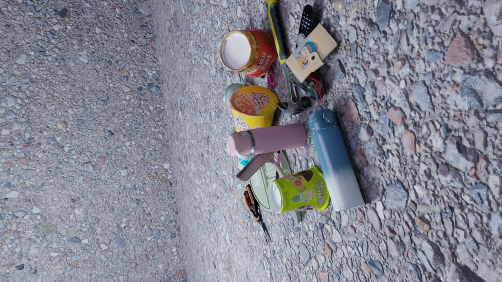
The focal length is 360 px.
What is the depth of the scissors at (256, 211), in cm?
130.4
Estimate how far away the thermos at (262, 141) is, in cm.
90.4
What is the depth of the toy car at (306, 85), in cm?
83.5
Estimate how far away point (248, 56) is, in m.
0.949
